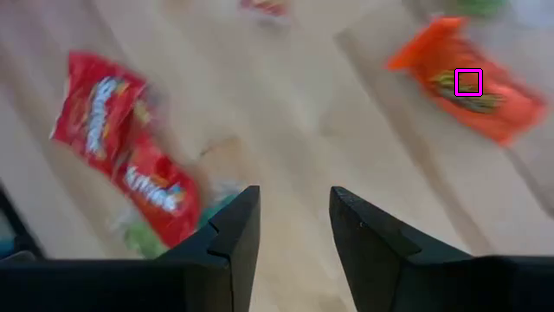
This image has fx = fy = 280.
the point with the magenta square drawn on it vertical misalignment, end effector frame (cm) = 4 up
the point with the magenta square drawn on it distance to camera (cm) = 14
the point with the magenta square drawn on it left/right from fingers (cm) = 9 right
